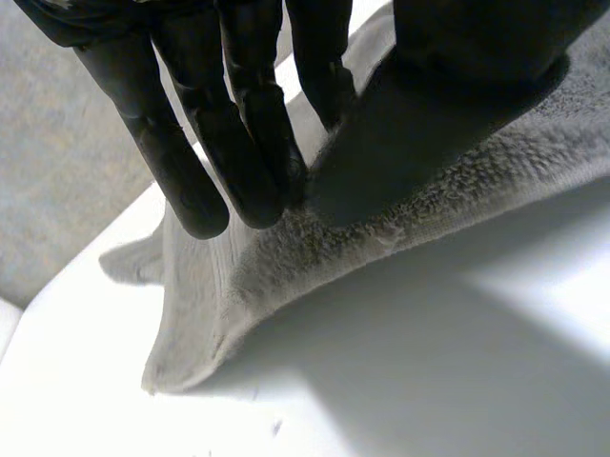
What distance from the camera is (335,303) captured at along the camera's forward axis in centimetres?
18.4

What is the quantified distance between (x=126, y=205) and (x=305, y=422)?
603 millimetres

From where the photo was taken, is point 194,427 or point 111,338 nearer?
point 194,427

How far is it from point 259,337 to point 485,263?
0.117m

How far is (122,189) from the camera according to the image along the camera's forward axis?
64.2 centimetres

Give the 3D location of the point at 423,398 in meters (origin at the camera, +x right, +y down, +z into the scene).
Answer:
(0.042, 0.059, 0.132)

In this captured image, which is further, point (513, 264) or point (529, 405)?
point (513, 264)

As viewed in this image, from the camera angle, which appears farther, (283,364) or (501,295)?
(283,364)

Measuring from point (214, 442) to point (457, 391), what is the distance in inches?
4.39

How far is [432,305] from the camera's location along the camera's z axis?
154mm

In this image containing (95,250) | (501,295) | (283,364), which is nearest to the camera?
(501,295)

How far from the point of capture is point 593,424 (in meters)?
0.103

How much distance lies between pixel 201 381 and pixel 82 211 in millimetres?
540

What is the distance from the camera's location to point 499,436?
0.113m

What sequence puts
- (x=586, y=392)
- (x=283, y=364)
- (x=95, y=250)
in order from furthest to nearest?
(x=95, y=250) > (x=283, y=364) > (x=586, y=392)

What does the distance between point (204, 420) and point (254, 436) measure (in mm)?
37

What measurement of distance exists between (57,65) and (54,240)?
27.7cm

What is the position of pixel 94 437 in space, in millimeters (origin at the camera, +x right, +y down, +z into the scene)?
(-131, 128, 230)

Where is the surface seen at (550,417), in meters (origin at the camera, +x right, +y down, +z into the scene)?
(0.072, 0.055, 0.109)

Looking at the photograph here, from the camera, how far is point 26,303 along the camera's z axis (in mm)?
629

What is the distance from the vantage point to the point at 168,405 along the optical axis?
209 mm

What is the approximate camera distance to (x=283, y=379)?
17.2cm

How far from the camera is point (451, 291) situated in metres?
0.153
